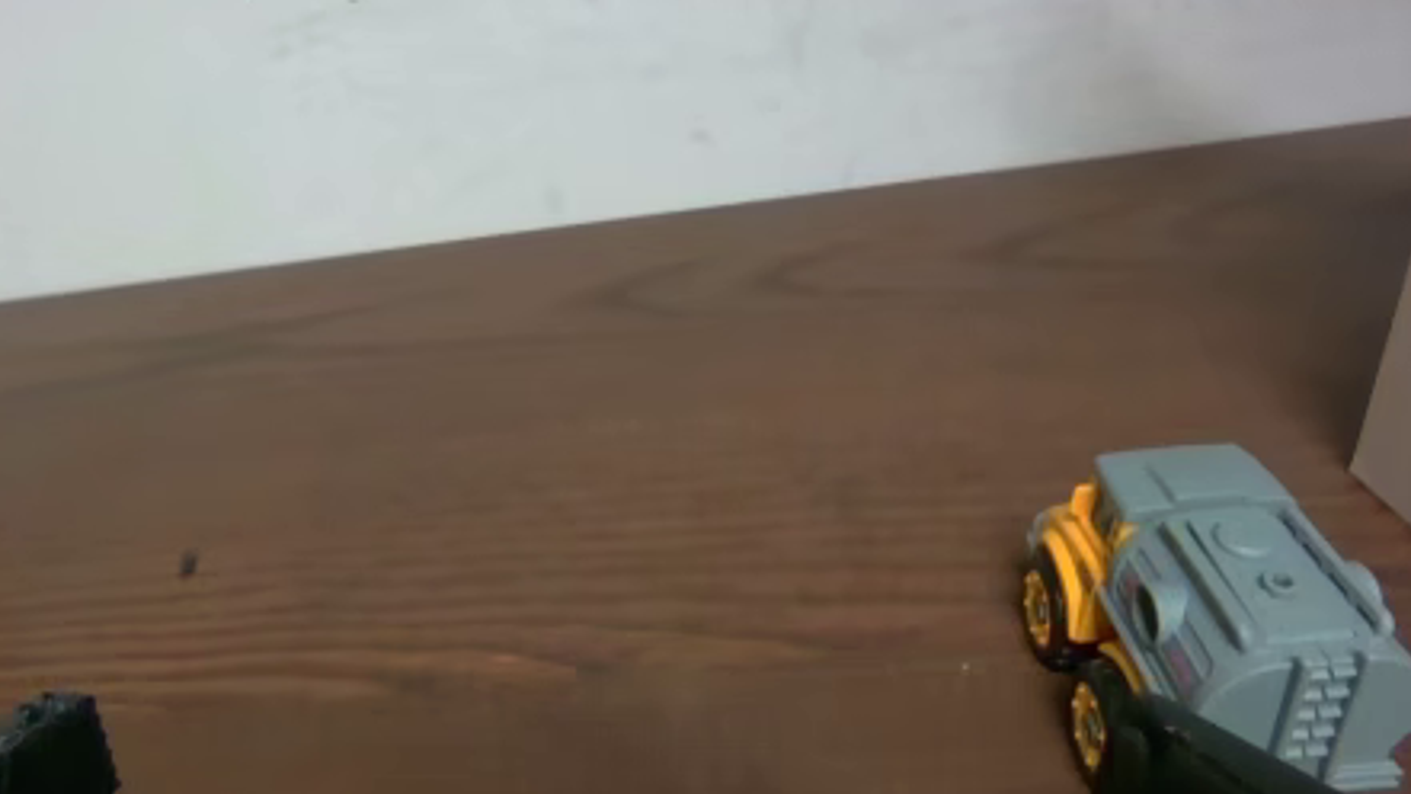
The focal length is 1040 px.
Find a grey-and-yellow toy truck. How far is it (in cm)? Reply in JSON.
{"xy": [1198, 603], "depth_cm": 22.6}
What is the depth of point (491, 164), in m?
0.59
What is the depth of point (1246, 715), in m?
0.21
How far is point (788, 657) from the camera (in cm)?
31.3
